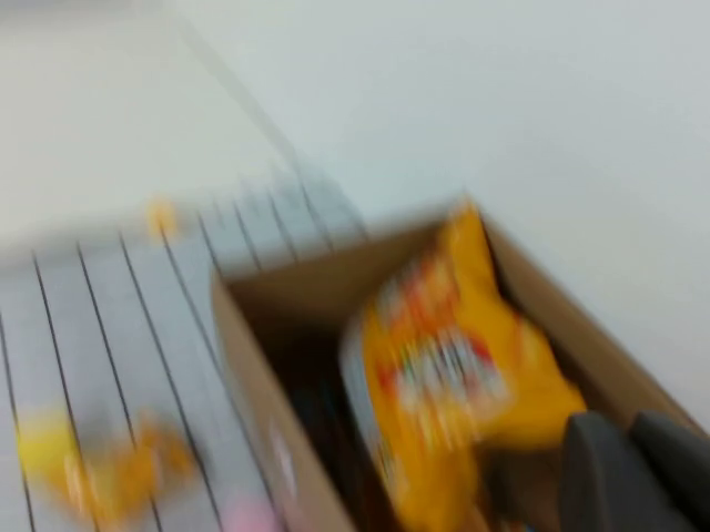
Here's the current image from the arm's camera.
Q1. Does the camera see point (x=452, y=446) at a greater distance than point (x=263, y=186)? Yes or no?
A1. No

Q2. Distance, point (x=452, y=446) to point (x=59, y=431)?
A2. ~12.3 inches

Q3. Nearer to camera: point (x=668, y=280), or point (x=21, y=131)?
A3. Point (x=668, y=280)

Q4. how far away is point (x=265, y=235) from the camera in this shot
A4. ~27.2 inches

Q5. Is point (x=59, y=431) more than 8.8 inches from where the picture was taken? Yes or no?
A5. Yes

